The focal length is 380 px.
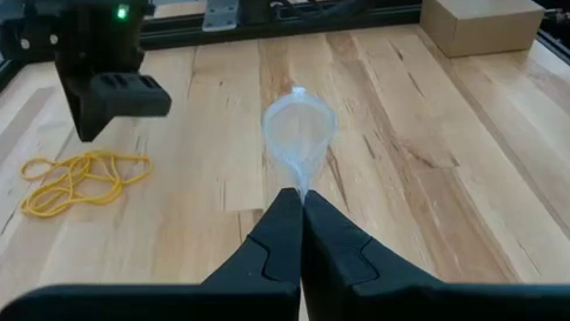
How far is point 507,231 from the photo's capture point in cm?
29.6

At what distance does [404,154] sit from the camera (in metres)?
0.361

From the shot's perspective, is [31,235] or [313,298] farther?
[31,235]

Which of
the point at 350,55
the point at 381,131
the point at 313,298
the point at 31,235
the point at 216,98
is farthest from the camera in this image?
the point at 350,55

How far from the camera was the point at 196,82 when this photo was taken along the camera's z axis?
0.479m

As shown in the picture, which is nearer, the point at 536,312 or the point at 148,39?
the point at 536,312

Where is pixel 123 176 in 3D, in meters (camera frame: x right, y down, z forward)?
(-0.157, 0.016, 0.363)

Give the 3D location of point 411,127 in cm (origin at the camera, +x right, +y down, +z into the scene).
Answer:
(12.7, -3.4, 38.9)

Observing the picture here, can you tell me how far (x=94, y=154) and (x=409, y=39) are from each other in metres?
0.424

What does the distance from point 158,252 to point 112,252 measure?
3.8 cm

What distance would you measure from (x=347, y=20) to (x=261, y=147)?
0.910ft

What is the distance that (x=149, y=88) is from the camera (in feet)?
0.936

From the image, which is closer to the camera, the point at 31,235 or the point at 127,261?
the point at 127,261

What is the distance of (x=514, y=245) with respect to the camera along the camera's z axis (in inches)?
11.28

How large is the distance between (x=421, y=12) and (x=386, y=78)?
0.162 meters

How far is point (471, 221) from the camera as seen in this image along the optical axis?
304 mm

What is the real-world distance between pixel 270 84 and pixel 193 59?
135 mm

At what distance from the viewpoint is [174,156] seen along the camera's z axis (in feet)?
1.246

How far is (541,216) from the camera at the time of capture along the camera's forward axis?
30.3cm

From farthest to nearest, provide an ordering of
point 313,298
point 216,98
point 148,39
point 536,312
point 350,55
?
point 148,39
point 350,55
point 216,98
point 313,298
point 536,312

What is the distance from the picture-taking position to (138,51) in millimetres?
319

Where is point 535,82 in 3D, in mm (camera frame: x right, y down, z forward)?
(276, -86, 429)

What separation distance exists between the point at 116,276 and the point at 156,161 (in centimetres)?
12.6
